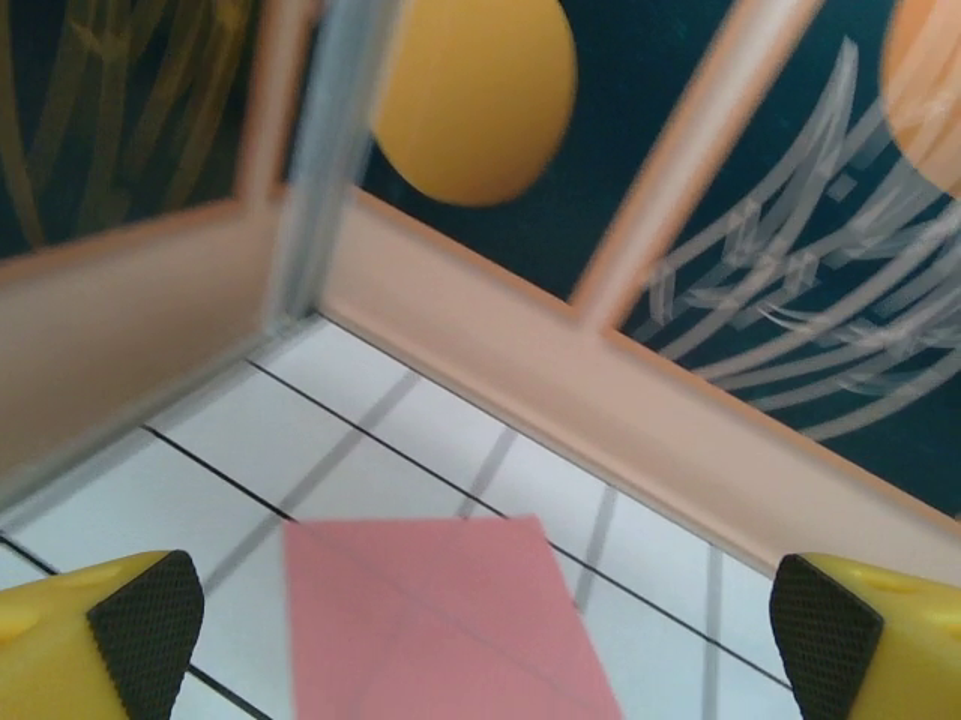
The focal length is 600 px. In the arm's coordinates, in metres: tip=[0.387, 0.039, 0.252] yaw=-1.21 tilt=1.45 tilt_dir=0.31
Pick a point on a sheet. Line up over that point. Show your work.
Sheet: at (436, 614)
Going straight down, the gripper lands: below the picture
Gap right in the picture ≈ 0.069 m
Gap up in the picture ≈ 0.156 m
Picture right, in the arm's axes = (cos(yaw), sin(yaw)) = (cos(-1.21), sin(-1.21)) = (0.353, -0.936)
Picture up, in the arm's axes = (-sin(yaw), cos(yaw)) = (0.936, 0.353)
Move = gap right * picture right + gap up * picture up = 0.069 * (0.353, -0.936) + 0.156 * (0.936, 0.353) = (0.170, -0.010) m
New position = tip + move = (0.387, 0.039) + (0.170, -0.010) = (0.557, 0.029) m
Length of the move = sqrt(0.170^2 + (-0.010)^2) = 0.170 m
Lined up before moving (within 0.02 m)? 0.170 >= 0.02, so no
